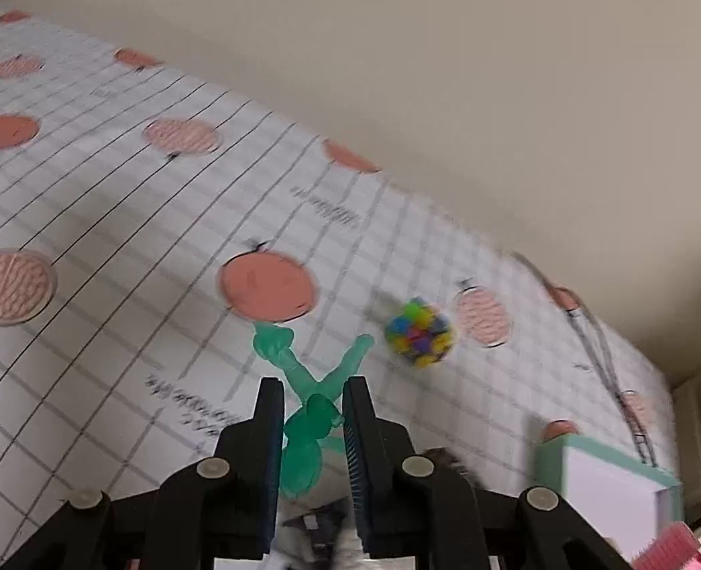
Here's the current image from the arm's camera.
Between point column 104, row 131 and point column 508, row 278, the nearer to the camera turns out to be point column 104, row 131.
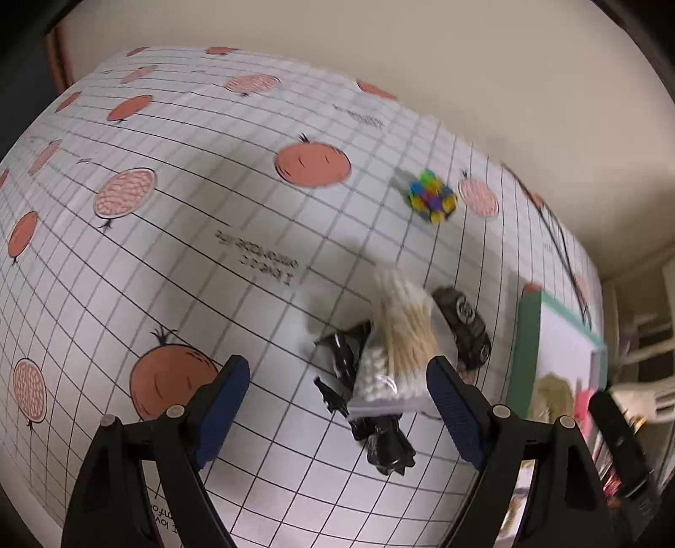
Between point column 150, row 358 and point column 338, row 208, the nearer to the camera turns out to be point column 150, row 358.
